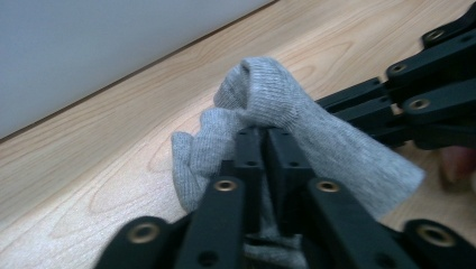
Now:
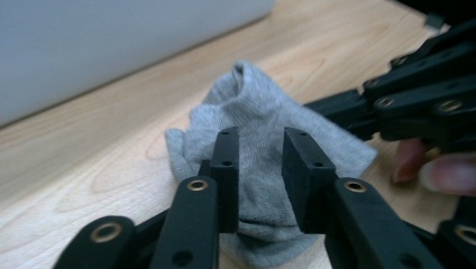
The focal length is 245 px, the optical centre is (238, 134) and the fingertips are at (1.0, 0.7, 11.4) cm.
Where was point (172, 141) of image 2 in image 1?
[178, 147]
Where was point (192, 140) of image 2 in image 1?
[201, 149]
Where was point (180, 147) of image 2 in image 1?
[186, 155]
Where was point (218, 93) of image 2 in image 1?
[230, 90]
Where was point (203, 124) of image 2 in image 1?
[215, 131]
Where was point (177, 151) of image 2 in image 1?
[183, 160]
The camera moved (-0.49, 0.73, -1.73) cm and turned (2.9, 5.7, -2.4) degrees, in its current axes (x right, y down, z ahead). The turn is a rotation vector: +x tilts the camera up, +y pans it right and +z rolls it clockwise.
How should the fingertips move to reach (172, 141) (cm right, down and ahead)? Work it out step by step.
Match in image 1: (178, 147)
Lens distortion: small
Without the rotation = (178, 147) rotated by (-2.9, -5.7, 2.4) degrees = (150, 157)
Parallax in x = 150 - 172 = -22 px
Pixels from centre = 150 - 238 = -88 px
Depth = (focal length * move right - pixels from centre * move ahead) / parallax = (245 * (-0.49) - (-88) * (-1.73)) / (-22) = (-120.05 - 152.24) / (-22) = -272.29 / (-22) = 12.4 cm
Right of the camera = (x - centre x) * depth / focal length = (172 - 238) * 12.4 / 245 = -3.3 cm
Down from the camera = (y - centre y) * depth / focal length = (141 - 134) * 12.4 / 245 = 0.4 cm
Offset = (right, down, depth) - fingertips = (-3.3, 0.4, 12.4) - (1.0, 0.7, 11.4) = (-4.3, -0.3, 1.0) cm
Between the fingers? maybe
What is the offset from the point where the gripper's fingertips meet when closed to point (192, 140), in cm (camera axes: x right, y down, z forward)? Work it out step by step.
Match in image 1: (201, 149)
Lens distortion: small
Without the rotation = (201, 149) rotated by (-2.9, -5.7, 2.4) degrees = (175, 160)
Parallax in y = 160 - 140 = 20 px
Pixels from centre = 160 - 134 = 26 px
Depth = (focal length * move down - pixels from centre * move ahead) / parallax = (245 * 0.73 - 26 * (-1.73)) / 20 = (178.85 - (-44.98)) / 20 = 223.83 / 20 = 11.2 cm
Right of the camera = (x - centre x) * depth / focal length = (192 - 238) * 11.2 / 245 = -2.1 cm
Down from the camera = (y - centre y) * depth / focal length = (140 - 134) * 11.2 / 245 = 0.3 cm
Offset = (right, down, depth) - fingertips = (-2.1, 0.3, 11.2) - (1.0, 0.7, 11.4) = (-3.1, -0.4, -0.2) cm
Between the fingers? maybe
